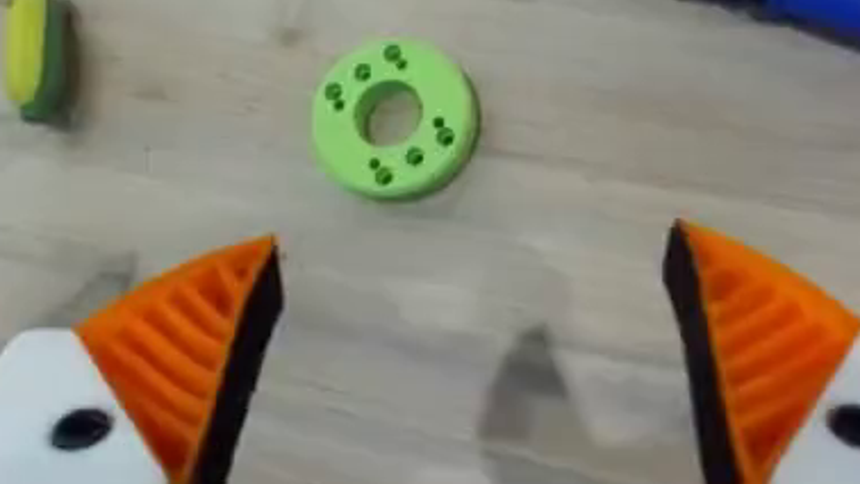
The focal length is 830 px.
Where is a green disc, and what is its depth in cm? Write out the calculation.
Position in the image: (385, 171)
Opposite edges: (312, 120), (478, 120)
Size in pixels = 478 - 312 = 166 px
True size ≈ 9.1 cm
Distance = focal length · true size / size in pixels = 830 · 9.1 / 166 = 45.5 cm
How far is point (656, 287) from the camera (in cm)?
41.1
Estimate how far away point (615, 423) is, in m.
0.402
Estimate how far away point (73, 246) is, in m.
0.492
